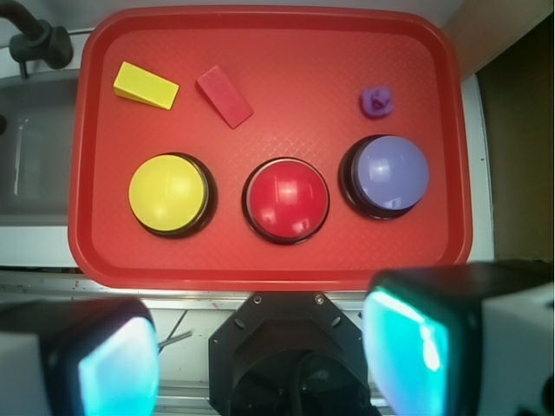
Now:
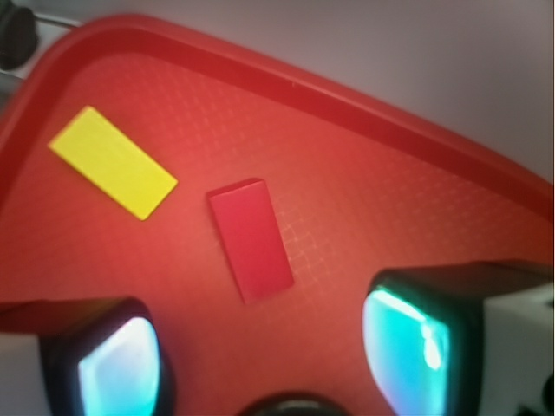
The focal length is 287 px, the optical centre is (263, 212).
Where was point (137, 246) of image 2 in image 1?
[171, 123]
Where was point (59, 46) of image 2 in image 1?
[92, 41]
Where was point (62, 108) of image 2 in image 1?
[105, 73]
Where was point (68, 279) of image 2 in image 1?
[143, 150]
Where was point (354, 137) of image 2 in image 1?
[261, 31]
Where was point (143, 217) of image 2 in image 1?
[169, 108]
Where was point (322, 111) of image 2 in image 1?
[239, 23]
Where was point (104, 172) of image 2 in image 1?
[142, 90]
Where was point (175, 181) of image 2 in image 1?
[177, 85]
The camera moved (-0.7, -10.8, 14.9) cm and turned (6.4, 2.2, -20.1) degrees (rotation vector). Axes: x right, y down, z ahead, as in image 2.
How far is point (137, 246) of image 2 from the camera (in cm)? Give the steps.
Same point in image 1: (171, 123)
Lens distortion: small
Corrected for the turn = (171, 123) rotated by (-6.4, -2.2, 20.1) degrees = (192, 129)
Disparity in y = 129 - 246 = -117 px
Pixels from centre = 129 - 212 = -83 px
Depth = (focal length · move down - pixels from centre · move ahead) / disparity = (287 · (-10.8) - (-83) · 14.9) / (-117) = (-3099.6 - (-1236.7)) / (-117) = -1862.9 / (-117) = 15.9 cm
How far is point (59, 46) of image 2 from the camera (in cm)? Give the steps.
Same point in image 1: (92, 41)
Lens distortion: too large to triangulate
Depth ≈ 15.3 cm
